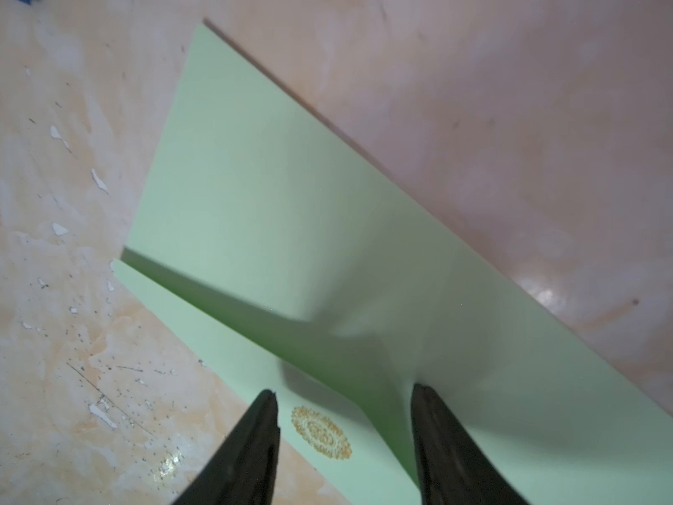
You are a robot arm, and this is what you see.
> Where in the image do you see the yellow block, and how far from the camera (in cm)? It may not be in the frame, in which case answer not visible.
not visible
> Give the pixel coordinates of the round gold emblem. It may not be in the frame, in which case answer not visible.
(322, 432)
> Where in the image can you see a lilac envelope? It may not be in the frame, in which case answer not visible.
not visible
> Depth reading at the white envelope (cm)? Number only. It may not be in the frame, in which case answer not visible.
not visible
